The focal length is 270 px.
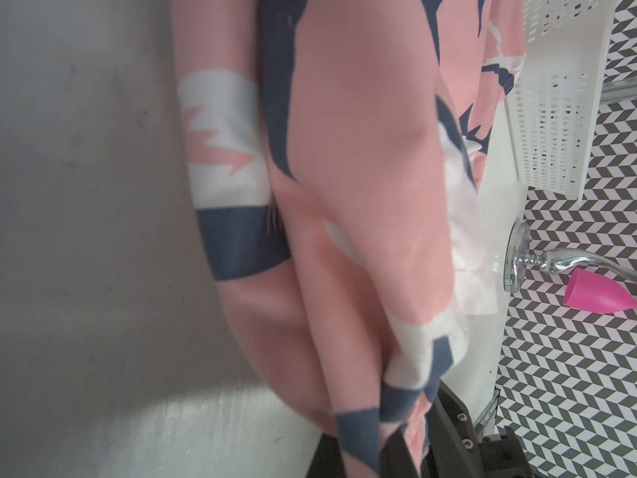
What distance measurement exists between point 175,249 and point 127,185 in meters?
0.022

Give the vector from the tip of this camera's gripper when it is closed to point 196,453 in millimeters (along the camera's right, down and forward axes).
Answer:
(-56, 25, 13)

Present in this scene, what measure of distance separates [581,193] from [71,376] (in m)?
0.666

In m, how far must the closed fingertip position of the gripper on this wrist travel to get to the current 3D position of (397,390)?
0.033

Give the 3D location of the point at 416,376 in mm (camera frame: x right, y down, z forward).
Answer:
(25, 33, 66)

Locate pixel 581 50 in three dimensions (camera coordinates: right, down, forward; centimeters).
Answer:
(28.9, -19.4, 27.8)

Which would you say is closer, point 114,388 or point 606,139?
point 114,388

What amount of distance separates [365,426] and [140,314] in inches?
2.92

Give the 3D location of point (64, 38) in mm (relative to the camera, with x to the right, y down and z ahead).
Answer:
(-59, -44, 69)

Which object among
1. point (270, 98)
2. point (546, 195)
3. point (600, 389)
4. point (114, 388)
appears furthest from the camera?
point (546, 195)

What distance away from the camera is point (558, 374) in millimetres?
607

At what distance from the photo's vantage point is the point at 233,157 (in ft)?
0.221

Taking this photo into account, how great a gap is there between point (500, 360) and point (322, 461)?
864 mm

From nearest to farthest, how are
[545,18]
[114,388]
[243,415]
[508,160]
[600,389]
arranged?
[114,388] < [243,415] < [545,18] < [508,160] < [600,389]

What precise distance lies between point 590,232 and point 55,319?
0.920 m

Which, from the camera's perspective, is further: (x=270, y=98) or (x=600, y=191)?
(x=600, y=191)

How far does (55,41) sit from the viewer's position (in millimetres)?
68

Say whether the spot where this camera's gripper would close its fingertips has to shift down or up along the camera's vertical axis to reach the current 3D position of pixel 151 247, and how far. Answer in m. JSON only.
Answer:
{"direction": "up", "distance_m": 0.051}

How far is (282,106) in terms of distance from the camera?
6.3 centimetres

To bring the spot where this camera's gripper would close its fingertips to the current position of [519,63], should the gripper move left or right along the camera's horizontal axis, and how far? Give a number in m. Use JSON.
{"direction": "right", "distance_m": 0.179}

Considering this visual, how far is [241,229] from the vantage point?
72mm

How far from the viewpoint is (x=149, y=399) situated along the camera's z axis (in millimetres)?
93

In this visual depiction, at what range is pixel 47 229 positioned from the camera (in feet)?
0.232

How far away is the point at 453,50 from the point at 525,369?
32.02 inches

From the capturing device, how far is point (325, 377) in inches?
2.91

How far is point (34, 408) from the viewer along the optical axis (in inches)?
2.87

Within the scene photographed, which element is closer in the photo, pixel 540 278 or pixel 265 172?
pixel 265 172
